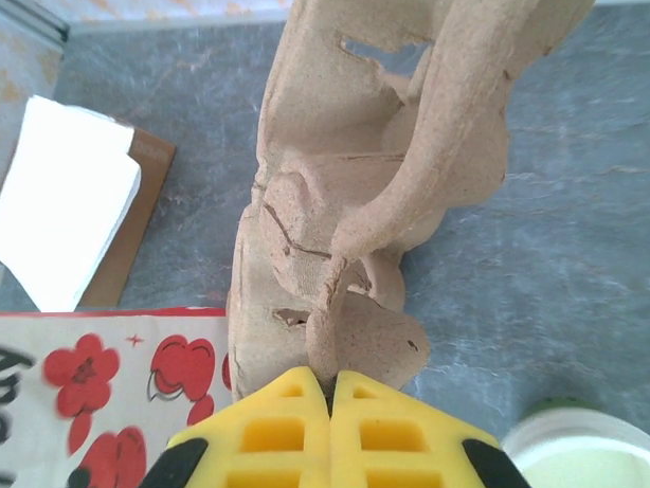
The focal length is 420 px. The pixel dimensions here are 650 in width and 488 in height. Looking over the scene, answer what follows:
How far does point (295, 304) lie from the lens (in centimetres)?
10.8

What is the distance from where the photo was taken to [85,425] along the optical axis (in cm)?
21.2

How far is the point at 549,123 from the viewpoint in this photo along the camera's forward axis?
1.072ft

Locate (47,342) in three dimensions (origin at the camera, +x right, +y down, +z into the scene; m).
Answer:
(-0.130, 0.046, 0.196)

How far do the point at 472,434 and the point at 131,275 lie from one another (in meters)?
0.50

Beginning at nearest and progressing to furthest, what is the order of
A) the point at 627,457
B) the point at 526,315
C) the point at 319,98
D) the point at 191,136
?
1. the point at 319,98
2. the point at 627,457
3. the point at 526,315
4. the point at 191,136

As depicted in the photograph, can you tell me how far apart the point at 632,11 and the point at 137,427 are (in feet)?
1.51

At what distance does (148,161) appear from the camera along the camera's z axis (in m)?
0.46

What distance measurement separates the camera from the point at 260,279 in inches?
4.29

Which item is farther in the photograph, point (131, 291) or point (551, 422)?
point (131, 291)

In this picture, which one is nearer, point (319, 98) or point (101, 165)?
point (319, 98)

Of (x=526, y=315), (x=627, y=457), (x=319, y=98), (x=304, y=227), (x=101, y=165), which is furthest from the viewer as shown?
(x=101, y=165)

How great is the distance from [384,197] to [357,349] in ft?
0.15

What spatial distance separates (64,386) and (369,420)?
0.19 metres

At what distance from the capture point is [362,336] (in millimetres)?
108

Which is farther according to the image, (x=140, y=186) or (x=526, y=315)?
(x=140, y=186)

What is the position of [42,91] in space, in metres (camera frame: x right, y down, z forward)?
(-0.458, -0.248, 0.671)

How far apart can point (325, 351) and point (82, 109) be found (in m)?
0.53

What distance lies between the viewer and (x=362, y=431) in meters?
0.07

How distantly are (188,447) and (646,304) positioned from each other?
13.07 inches

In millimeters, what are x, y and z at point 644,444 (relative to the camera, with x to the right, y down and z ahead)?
(121, 76, 155)

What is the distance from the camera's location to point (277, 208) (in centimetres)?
10.1

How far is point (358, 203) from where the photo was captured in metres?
0.09
